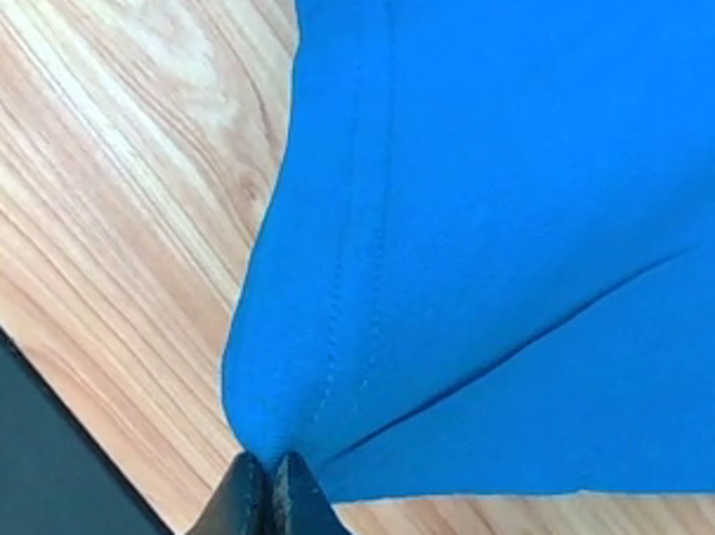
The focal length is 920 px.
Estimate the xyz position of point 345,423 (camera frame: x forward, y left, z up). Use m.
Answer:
(0.227, 0.003, -0.039)

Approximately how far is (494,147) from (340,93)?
39 millimetres

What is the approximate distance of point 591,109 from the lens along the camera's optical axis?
0.736 feet

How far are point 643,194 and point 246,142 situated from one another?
3.81 inches

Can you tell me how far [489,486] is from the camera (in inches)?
9.32

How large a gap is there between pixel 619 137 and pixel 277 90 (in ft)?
0.27

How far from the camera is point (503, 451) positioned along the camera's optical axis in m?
0.24

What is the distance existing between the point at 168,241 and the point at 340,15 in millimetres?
70

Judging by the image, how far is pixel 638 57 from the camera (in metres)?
0.22

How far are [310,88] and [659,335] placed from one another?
106mm

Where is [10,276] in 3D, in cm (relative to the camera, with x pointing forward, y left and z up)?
(23.3, 9.1, -0.2)

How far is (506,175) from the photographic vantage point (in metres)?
0.23

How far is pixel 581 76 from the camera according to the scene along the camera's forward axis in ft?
0.74

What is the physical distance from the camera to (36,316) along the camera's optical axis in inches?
9.22

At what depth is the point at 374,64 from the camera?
0.23 meters

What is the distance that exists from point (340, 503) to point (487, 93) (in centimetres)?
10.8

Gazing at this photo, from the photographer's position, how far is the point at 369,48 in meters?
0.23

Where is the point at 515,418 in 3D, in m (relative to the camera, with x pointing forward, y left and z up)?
(0.236, -0.040, -0.039)
